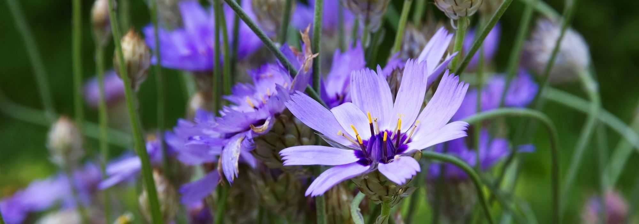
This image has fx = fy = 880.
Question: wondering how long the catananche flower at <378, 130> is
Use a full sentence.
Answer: The longest visible dimension of the catananche flower at <378, 130> is 1.6 inches.

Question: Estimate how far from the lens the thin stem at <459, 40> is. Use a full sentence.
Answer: In this image, the depth of the thin stem at <459, 40> is roughly 7.8 inches.

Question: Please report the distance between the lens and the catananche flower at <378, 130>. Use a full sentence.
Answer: Seen from the camera, the catananche flower at <378, 130> lies at a depth of 7.7 inches.

